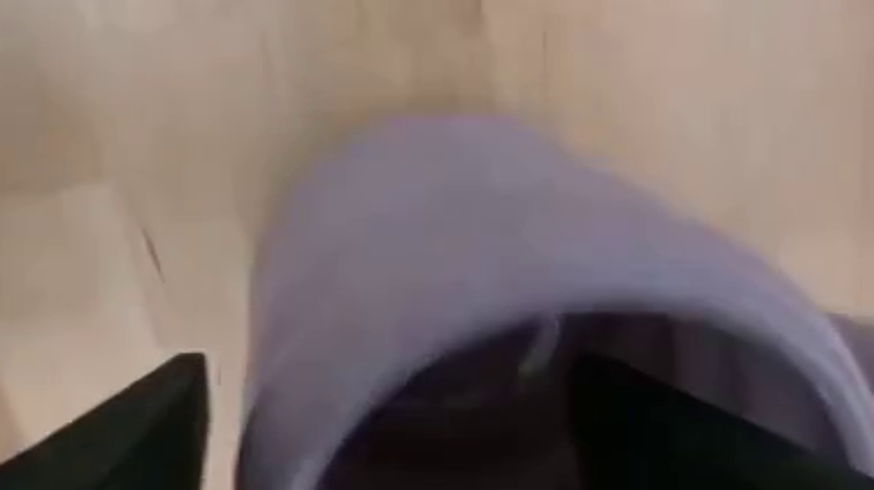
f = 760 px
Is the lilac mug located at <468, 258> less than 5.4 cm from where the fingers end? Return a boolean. True
